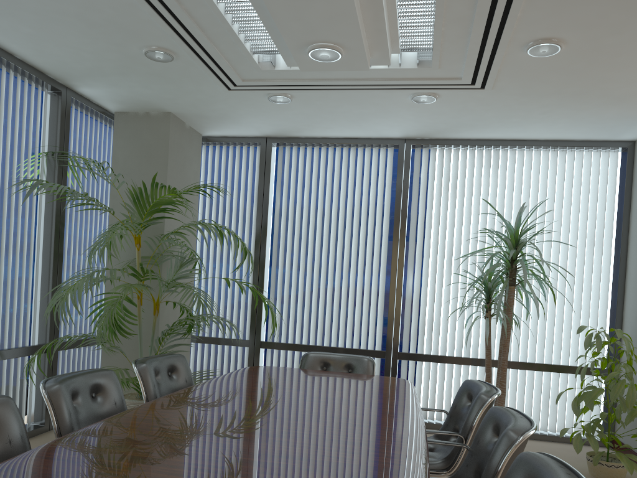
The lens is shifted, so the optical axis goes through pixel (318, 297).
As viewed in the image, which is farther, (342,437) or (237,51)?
(237,51)

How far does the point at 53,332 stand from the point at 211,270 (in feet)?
6.32

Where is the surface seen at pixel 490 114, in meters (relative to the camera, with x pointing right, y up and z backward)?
(1.52, 1.62, -4.86)

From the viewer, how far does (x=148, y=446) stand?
2171 millimetres

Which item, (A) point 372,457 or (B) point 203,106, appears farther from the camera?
(B) point 203,106

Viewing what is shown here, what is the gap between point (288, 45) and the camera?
3.30 metres

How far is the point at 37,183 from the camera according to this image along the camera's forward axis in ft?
13.1

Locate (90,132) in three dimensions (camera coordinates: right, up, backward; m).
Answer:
(-2.26, 1.64, -5.44)

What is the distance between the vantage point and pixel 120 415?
2633 mm

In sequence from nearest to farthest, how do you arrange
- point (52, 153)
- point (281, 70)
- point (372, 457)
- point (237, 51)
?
point (372, 457) → point (237, 51) → point (281, 70) → point (52, 153)

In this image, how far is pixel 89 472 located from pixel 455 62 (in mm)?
3442

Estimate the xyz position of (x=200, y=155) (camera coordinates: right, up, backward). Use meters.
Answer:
(-1.32, 1.59, -6.13)

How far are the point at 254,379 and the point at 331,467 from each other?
71.7 inches

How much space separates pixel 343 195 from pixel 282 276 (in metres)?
1.12

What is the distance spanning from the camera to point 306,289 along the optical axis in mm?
6119

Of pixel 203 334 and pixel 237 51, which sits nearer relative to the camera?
pixel 237 51

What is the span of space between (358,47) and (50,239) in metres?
3.14

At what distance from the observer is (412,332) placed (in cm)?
591

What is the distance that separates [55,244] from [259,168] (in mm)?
2357

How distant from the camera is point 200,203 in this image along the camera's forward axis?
20.8 ft

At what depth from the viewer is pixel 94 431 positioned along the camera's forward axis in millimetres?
2343

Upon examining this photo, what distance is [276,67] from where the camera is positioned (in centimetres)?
412

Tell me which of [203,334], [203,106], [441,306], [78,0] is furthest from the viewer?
[203,334]
